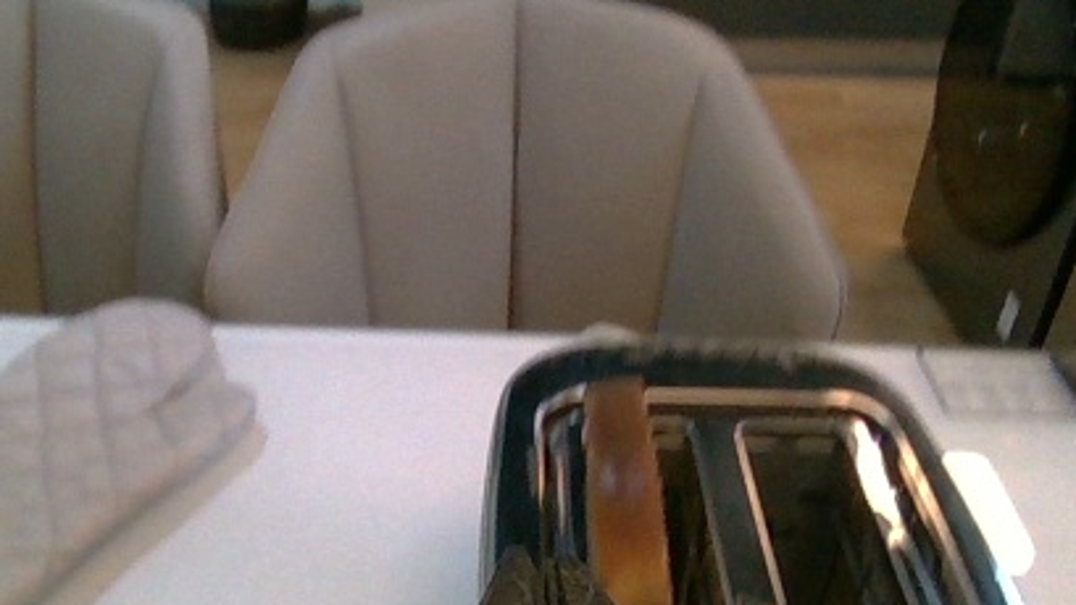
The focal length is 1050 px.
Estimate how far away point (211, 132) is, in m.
0.886
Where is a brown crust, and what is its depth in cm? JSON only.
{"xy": [611, 501], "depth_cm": 29.8}
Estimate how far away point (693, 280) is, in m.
0.870
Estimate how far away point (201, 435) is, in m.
0.622
